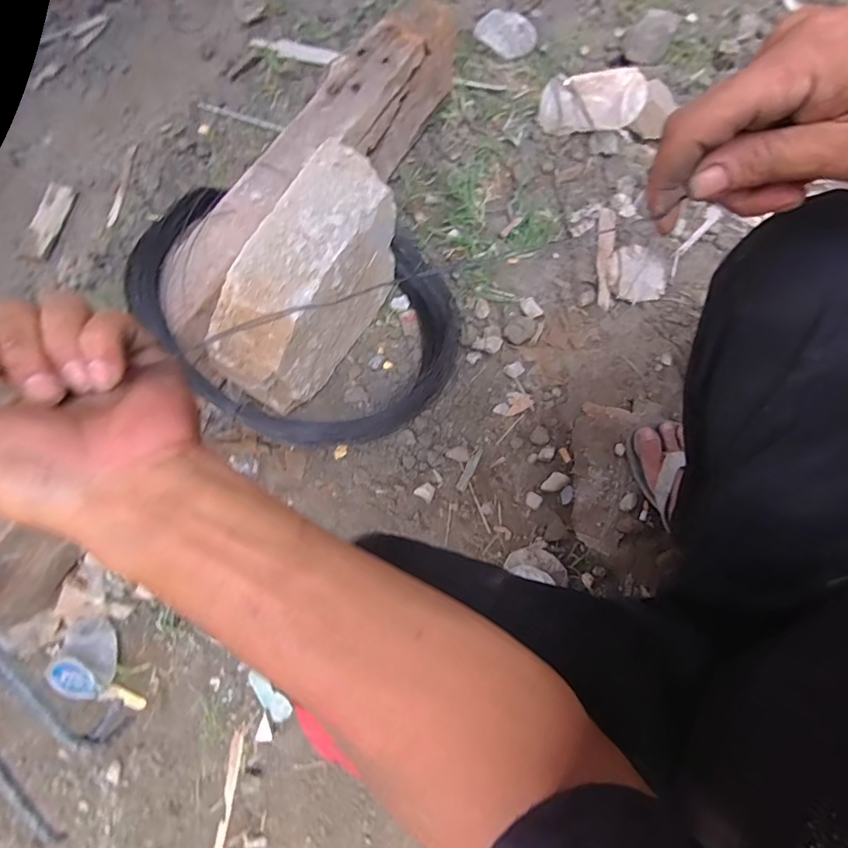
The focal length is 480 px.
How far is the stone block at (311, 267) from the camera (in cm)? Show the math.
Edges: (380, 178), (229, 382)
Physical size ≈ 31.9 cm
Apparent size = √((380 - 229)² + (382 - 178)²) = 254 px
Distance from the camera = focal length × physical size / apparent size = 480 × 31.9 / 254 = 60.3 cm
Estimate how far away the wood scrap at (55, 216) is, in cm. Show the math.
Edges: (68, 185), (34, 256)
Physical size ≈ 13.0 cm
Apparent size = √((68 - 34)² + (256 - 185)²) = 79 px
Distance from the camera = focal length × physical size / apparent size = 480 × 13.0 / 79 = 79.0 cm
